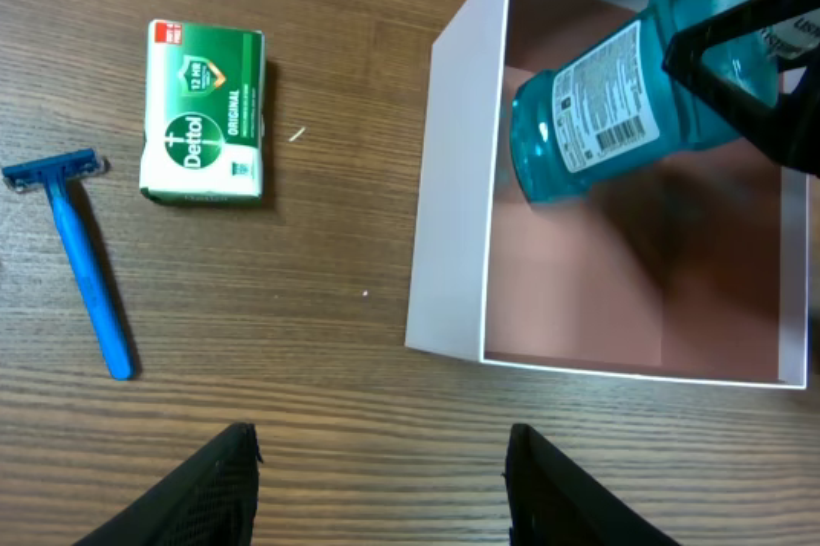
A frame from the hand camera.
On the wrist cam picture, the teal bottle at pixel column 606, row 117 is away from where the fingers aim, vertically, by three centimetres up.
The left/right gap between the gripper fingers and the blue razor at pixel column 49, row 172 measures sixteen centimetres left.
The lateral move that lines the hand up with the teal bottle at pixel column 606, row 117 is eleven centimetres right.
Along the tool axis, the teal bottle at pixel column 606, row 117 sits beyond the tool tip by eighteen centimetres.
